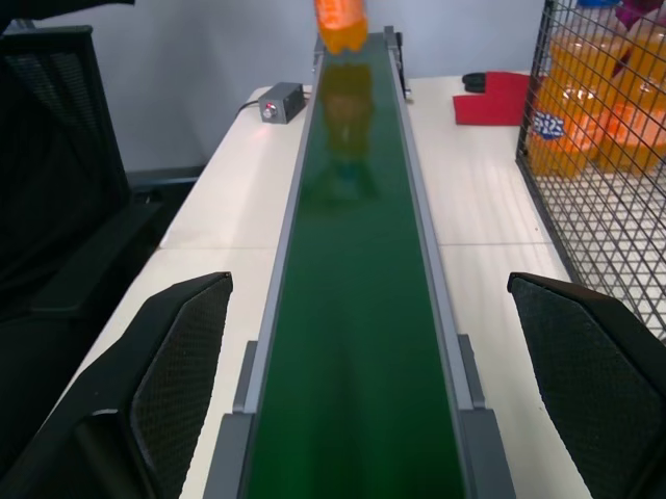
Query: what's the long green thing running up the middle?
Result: It's a conveyor belt with a green surface and grey side rails.
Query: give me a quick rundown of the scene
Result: A conveyor runs away from the camera along a white tabletop, with a dark gripper finger on each side of the view. A wire mesh basket holding bottles of orange drink is on the right, and a black mesh-backed chair is on the left. Part of another orange item shows above the far end of the conveyor.
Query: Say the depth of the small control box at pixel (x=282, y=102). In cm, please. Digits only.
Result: 54.1
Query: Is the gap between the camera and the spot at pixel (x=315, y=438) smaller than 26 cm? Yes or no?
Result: yes
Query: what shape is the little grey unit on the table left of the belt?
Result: It's a rectangular box.
